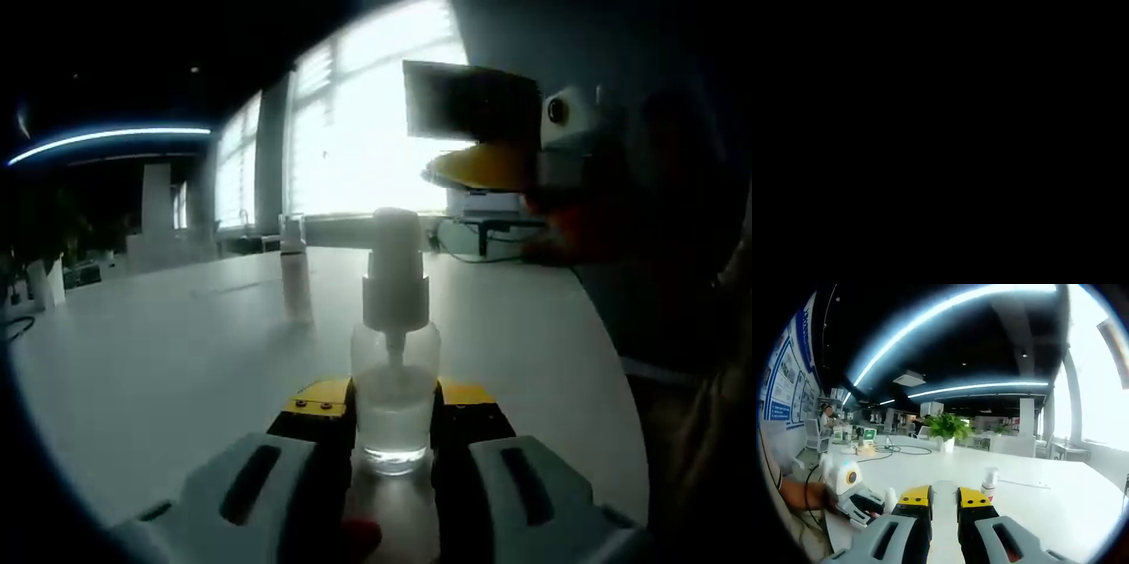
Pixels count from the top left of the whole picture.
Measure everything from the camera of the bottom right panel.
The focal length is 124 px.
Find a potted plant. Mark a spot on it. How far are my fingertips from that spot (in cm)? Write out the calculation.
Where the fingertips would meet: at (958, 478), depth: about 12.8 cm
Potted plant: at (945, 426), depth: about 89.7 cm
Ahead = object depth - fingertip depth = 89.7 - 12.8 = 76.9 cm
Right of the fingertips: about -2.6 cm
Down from the fingertips: about -5.9 cm
Distance = sqrt(ahead^2 + right^2 + down^2) = sqrt(76.9^2 + (-2.6)^2 + (-5.9)^2) = 77.2 cm
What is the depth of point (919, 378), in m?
3.663
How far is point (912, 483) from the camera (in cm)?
38.4
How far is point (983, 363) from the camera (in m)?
2.702
